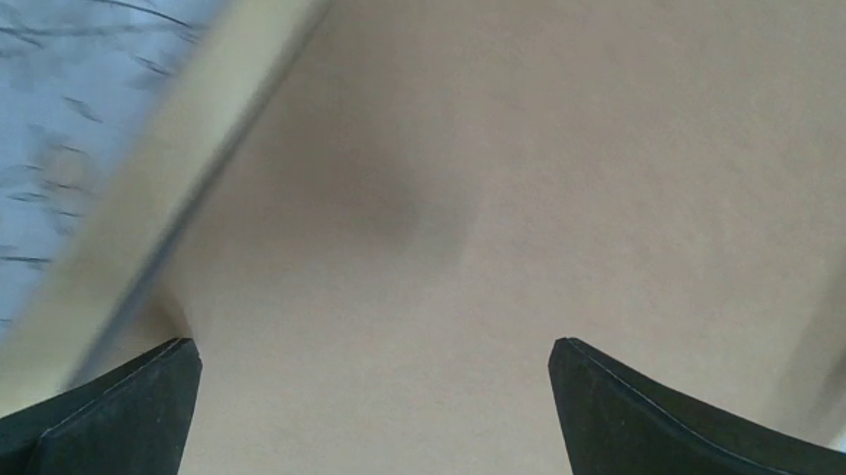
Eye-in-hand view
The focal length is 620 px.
### The board at (578, 161) sideways from the fingers: how far?
Right 0.07 m

### From the wrist camera view, is the moulding at (179, 161) on the gripper's left side?
Yes

### How much approach distance remains between the fingertips and the moulding at (179, 161)?
0.03 m

### how far in front of the tool tip is the board at (578, 161), along the approach
0.08 m

